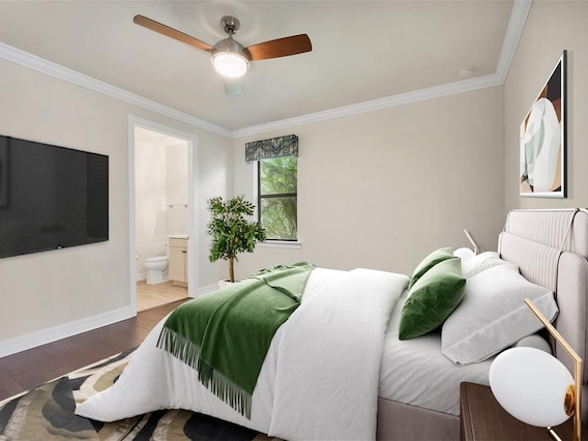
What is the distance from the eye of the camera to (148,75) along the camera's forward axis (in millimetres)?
3090

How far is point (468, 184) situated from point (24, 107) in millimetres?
4411

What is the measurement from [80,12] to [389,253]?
11.9 ft

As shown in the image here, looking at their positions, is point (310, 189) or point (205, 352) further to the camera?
point (310, 189)

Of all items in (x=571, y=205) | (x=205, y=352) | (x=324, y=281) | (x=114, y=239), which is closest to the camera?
(x=571, y=205)

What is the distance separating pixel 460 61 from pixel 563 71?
176cm

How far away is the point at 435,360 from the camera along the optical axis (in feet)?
4.07

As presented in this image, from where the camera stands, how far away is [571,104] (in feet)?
4.03

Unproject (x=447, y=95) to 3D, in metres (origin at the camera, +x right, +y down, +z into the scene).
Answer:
(1.72, -1.39, 3.33)

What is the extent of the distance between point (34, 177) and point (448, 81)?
164 inches

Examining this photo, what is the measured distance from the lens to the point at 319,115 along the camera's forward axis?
13.7 ft

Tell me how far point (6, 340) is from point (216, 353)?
235cm

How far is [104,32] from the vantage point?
240cm

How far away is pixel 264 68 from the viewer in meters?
2.95

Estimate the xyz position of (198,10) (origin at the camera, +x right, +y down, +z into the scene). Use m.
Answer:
(-0.67, -1.47, 2.15)

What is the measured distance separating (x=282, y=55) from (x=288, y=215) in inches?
108

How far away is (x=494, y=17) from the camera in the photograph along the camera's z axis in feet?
7.05

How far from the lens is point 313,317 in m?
1.57

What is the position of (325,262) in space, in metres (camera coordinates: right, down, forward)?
(0.45, 0.59, 4.21)

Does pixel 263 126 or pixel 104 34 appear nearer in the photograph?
pixel 104 34

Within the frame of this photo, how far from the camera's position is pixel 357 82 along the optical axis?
127 inches

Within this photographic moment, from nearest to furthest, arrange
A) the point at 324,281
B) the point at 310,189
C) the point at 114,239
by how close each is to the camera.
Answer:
the point at 324,281 < the point at 114,239 < the point at 310,189

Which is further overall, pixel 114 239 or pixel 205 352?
pixel 114 239
